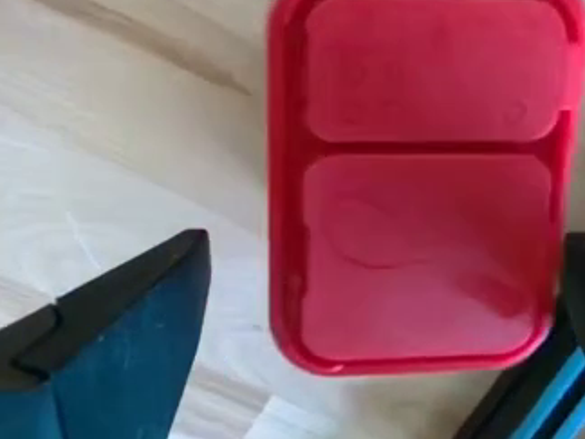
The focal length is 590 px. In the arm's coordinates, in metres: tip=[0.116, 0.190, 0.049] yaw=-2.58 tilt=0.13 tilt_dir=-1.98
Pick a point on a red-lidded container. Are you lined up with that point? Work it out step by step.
Red-lidded container: pixel (430, 51)
Going straight down, the gripper lands at: (393, 256)
Offset right in the image ≈ 0.002 m
Offset up in the image ≈ 0.039 m
Image right, in the arm's axes = (cos(yaw), sin(yaw)) = (cos(-2.58), sin(-2.58)) = (-0.846, -0.533)
Image up, in the arm's axes = (-sin(yaw), cos(yaw)) = (0.533, -0.846)
Move = offset right × image right + offset up × image up = 0.002 × (-0.846, -0.533) + 0.039 × (0.533, -0.846) = (0.019, -0.034) m
Goal = tip + move = (0.116, 0.190) + (0.019, -0.034) = (0.135, 0.156) m
Length of the move = √(0.019² + (-0.034)²) = 0.039 m
Lined up (within 0.02 m)? 0.039 ≥ 0.02, so no
